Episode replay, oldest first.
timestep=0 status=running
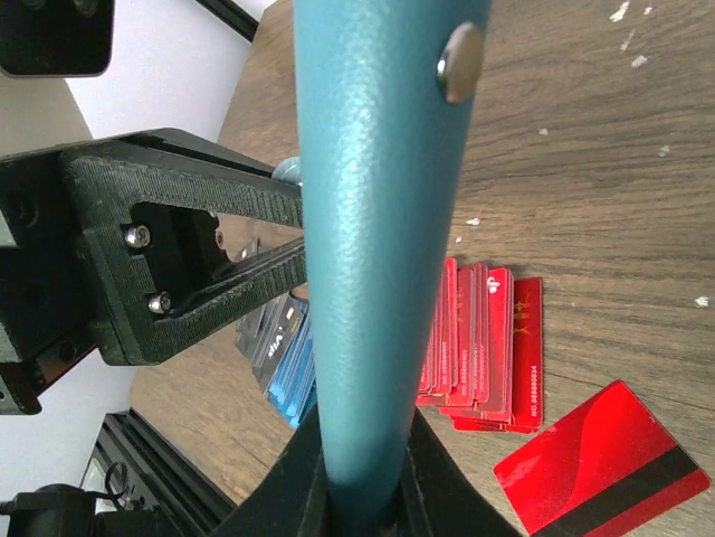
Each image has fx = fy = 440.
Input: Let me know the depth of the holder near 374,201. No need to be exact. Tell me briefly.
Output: Depth: 4 cm.
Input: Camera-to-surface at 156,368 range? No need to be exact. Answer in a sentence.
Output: That's 61 cm.
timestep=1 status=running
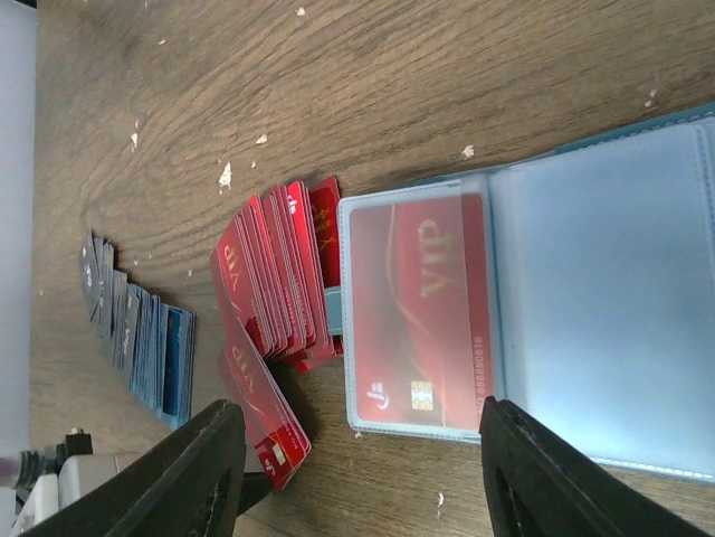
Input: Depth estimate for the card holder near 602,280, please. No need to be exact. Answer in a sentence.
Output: That's 13 cm.
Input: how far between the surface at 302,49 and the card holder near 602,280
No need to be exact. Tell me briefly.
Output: 20 cm
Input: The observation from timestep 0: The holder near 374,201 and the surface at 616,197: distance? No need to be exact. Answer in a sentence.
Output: My estimate is 25 cm.
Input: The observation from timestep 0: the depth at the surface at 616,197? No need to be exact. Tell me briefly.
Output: About 25 cm from the camera.
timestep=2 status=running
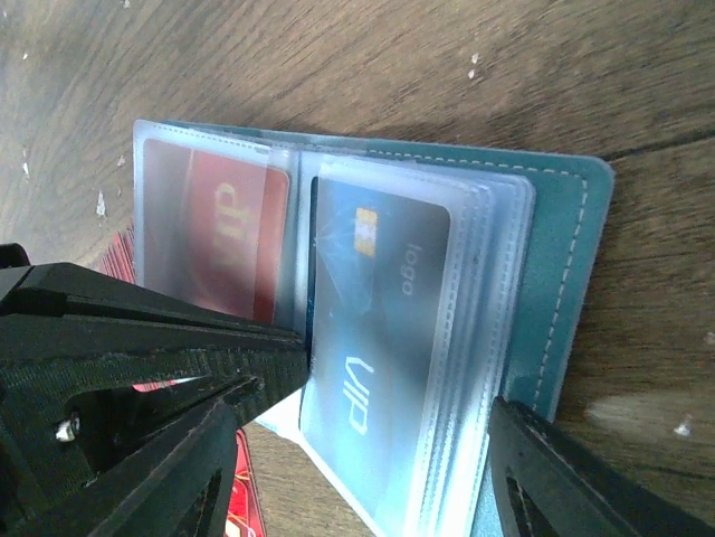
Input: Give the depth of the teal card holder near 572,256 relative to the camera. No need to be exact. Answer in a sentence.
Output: It's about 8 cm away.
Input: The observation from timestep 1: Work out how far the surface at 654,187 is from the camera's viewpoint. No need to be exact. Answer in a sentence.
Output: The camera is 12 cm from the surface at 654,187.
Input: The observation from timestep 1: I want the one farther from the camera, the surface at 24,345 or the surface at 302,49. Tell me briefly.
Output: Looks like the surface at 24,345.
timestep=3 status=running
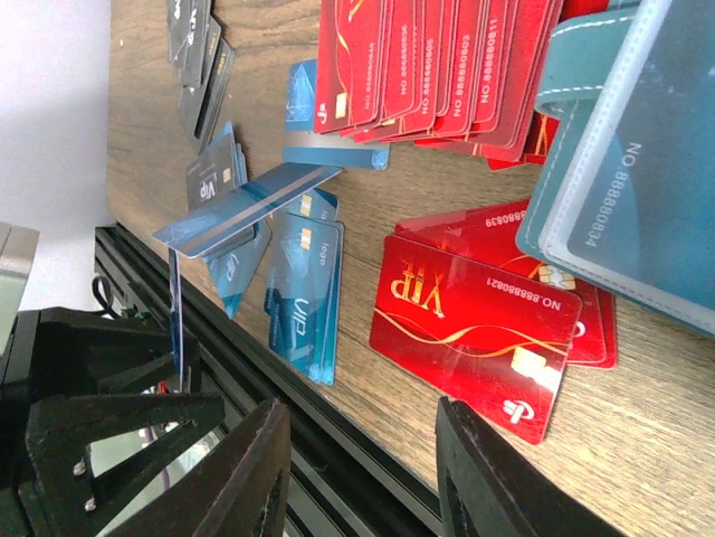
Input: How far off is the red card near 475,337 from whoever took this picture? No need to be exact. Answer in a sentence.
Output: The camera is 16 cm from the red card near 475,337.
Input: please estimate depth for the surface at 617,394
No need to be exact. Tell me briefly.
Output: Looks like 13 cm.
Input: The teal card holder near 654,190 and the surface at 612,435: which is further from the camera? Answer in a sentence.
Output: The surface at 612,435 is more distant.
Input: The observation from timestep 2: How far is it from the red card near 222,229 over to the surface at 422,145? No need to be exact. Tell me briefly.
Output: Straight line: 7 cm.
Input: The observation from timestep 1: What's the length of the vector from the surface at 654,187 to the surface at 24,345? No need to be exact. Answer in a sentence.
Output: It's about 80 cm.
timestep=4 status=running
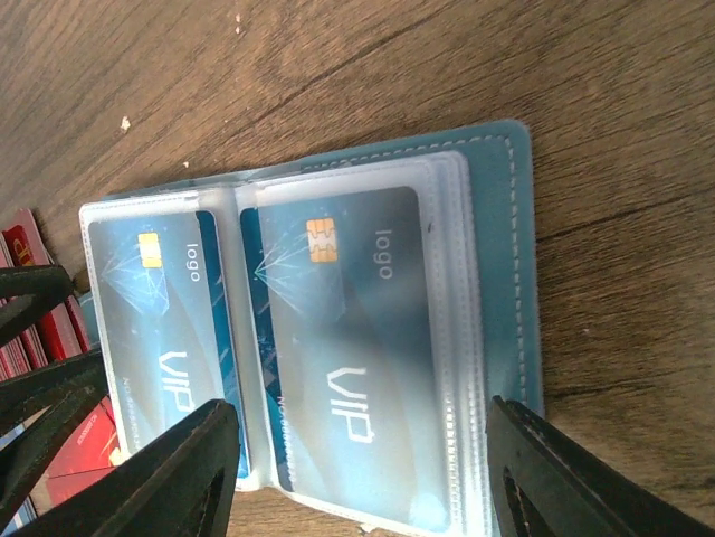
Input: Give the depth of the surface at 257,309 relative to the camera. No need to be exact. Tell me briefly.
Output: About 12 cm from the camera.
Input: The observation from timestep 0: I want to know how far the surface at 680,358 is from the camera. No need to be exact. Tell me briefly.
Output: Depth: 20 cm.
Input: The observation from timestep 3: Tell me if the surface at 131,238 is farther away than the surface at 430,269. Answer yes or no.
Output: yes
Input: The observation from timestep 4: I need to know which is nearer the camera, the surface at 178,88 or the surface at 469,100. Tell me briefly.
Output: Closer: the surface at 469,100
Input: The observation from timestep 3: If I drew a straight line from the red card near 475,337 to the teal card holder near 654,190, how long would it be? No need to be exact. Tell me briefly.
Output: Just about 8 cm.
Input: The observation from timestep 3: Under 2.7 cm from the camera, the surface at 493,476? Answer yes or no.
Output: no
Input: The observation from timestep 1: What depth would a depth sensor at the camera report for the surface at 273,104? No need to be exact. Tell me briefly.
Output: Estimated at 26 cm.
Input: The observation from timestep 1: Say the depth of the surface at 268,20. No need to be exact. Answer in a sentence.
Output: I'd say 27 cm.
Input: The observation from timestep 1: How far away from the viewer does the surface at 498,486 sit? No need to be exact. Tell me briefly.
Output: 9 cm from the camera.
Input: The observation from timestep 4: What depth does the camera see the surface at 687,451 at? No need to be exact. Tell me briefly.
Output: About 9 cm.
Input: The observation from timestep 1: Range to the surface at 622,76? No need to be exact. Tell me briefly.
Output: 14 cm or so.
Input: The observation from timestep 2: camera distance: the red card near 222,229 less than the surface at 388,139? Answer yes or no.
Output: no
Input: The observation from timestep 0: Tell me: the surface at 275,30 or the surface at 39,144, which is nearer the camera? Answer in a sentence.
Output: It looks like the surface at 39,144 is nearer.
